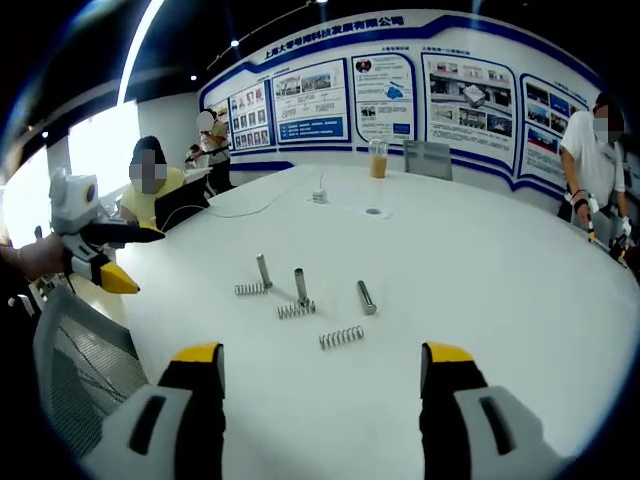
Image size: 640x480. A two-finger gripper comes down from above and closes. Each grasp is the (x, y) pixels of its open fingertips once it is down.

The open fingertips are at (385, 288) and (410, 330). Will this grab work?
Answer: No

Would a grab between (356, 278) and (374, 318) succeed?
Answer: Yes

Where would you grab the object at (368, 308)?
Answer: [[353, 299], [375, 294]]

